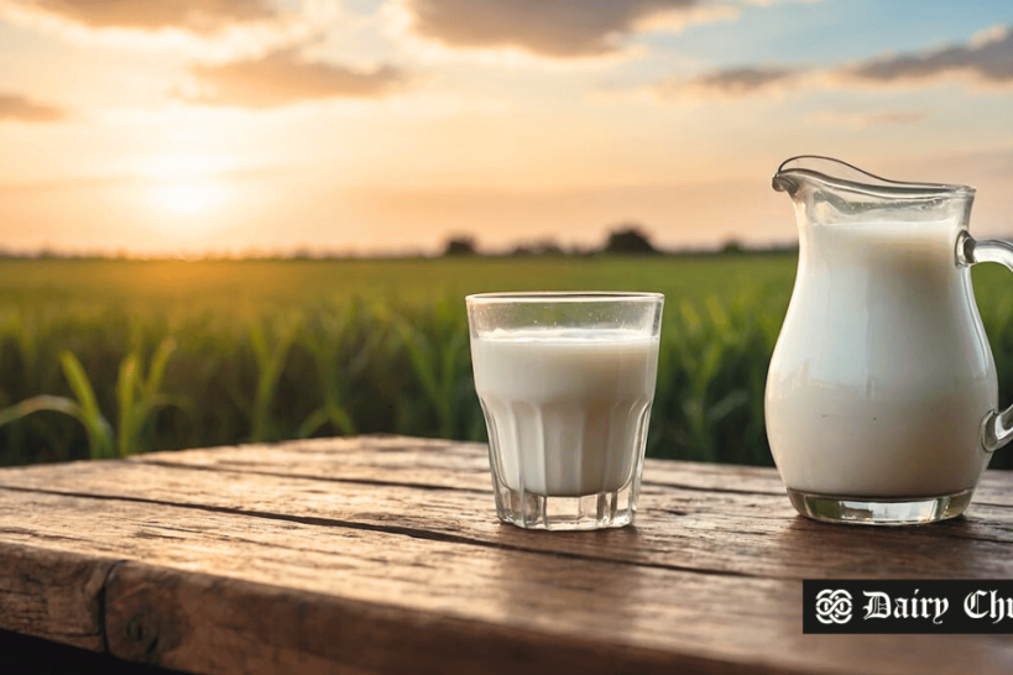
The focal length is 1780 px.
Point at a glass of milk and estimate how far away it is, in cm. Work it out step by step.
Position in the image: (567, 402)
Endpoints: (564, 292), (569, 528)
Apparent span = √((569 - 564)² + (528 - 292)²) = 236 px
Real span ≈ 10.5 cm
Depth = focal length · real span / apparent span = 1780 · 10.5 / 236 = 79.2 cm
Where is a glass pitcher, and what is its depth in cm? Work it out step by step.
Position in the image: (891, 351)
Endpoints: (888, 181), (896, 523)
Apparent span = √((896 - 888)² + (523 - 181)²) = 342 px
Real span ≈ 15.2 cm
Depth = focal length · real span / apparent span = 1780 · 15.2 / 342 = 79.1 cm
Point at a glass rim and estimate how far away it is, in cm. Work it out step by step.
Position in the image: (564, 297)
Endpoints: (465, 297), (663, 297)
Apparent span = 663 - 465 = 198 px
Real span ≈ 8.8 cm
Depth = focal length · real span / apparent span = 1780 · 8.8 / 198 = 79.1 cm
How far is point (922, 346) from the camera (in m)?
0.78
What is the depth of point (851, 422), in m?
0.78
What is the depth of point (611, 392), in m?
0.80
